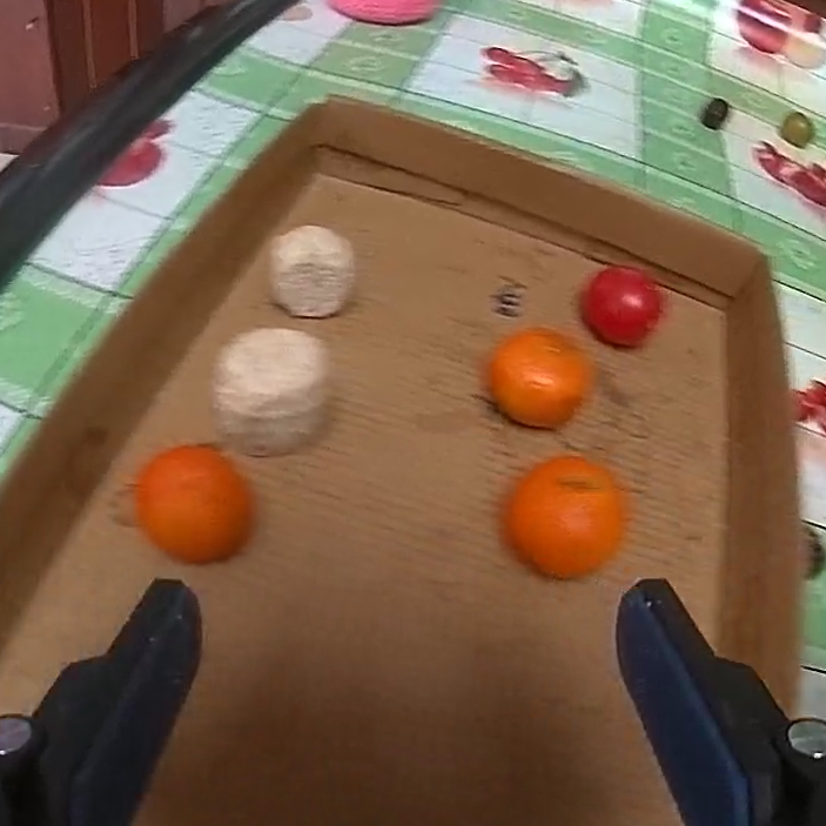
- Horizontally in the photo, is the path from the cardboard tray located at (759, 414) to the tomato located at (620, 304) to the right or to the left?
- left
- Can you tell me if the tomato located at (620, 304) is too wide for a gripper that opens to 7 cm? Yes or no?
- no
